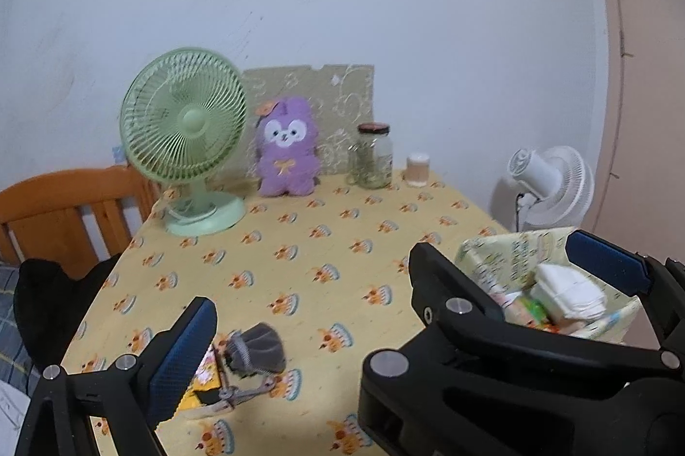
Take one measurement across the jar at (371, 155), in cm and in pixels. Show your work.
Physical size ≈ 10.0 cm
Edge pixels: (348, 155), (392, 155)
Size in pixels = 392 - 348 = 44 px
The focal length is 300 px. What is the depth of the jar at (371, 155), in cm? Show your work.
Distance = focal length * physical size / size in pixels = 300 * 10.0 / 44 = 68.2 cm
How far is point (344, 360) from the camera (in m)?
0.28
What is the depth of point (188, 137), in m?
0.40
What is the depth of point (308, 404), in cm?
23.7
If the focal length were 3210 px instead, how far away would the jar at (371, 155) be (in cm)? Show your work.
Distance = focal length * physical size / size in pixels = 3210 * 10.0 / 44 = 729.5 cm
